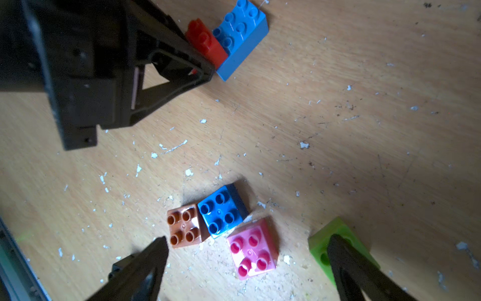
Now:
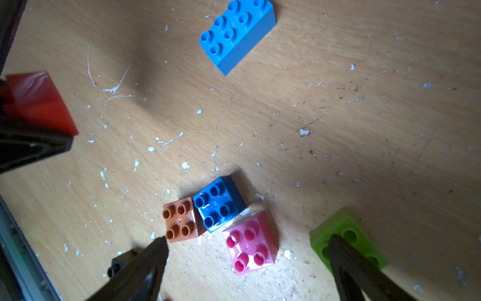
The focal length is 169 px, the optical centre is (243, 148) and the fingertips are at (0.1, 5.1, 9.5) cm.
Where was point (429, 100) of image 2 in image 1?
[416, 121]
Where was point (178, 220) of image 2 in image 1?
[182, 226]
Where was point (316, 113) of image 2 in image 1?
[316, 127]
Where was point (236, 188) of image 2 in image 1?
[239, 195]
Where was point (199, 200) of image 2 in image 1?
[204, 207]
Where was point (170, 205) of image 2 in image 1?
[174, 211]
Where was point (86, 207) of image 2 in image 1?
[84, 211]
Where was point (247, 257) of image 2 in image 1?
[249, 263]
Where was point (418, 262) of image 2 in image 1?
[405, 267]
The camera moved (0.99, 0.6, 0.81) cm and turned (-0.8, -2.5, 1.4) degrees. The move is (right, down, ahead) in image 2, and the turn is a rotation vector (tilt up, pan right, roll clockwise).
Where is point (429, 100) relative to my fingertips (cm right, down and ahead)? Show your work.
In image 1: (416, 121)
Lens distortion: small, but non-square pixels can throw off triangulation
Estimated depth ≈ 11.1 cm
Right of the camera ≈ 12.3 cm
Down from the camera ≈ -3.0 cm
From the fingertips = (right, down, depth) − fingertips = (12.3, -3.0, 11.1) − (0.1, 5.1, 9.5) = (12.2, -8.1, 1.6) cm
If I closed now, would that point be between the fingertips? no
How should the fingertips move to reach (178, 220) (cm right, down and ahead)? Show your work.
In image 1: (182, 226)
Lens distortion: small
With the camera's turn undone = (182, 226) rotated by (0.8, 2.5, -1.4) degrees = (192, 223)
Disparity in x = 192 − 178 = 14 px
Pixels from centre = 192 − 243 = -51 px
Depth = (focal length × move right − pixels from centre × move ahead) ÷ disparity = (169 × 0.99 − (-51) × 0.81) ÷ 14 = (167.31 − (-41.31)) ÷ 14 = 208.62 ÷ 14 = 14.9 cm
Right of the camera ≈ -5.7 cm
Down from the camera ≈ 5.9 cm
From the fingertips = (right, down, depth) − fingertips = (-5.7, 5.9, 14.9) − (0.1, 5.1, 9.5) = (-5.8, 0.8, 5.4) cm
If I closed now, would that point be between the fingertips? no
